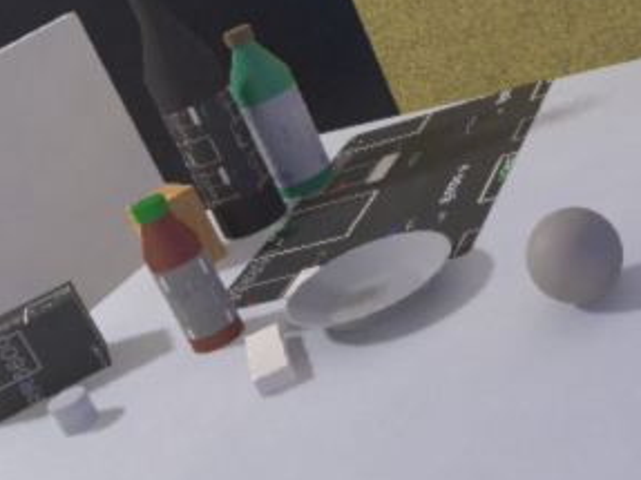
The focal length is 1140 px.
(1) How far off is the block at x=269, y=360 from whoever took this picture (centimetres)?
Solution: Approx. 87.8 cm
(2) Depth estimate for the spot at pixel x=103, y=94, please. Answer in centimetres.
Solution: Approx. 162.6 cm
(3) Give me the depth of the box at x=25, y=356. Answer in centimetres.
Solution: Approx. 103.5 cm
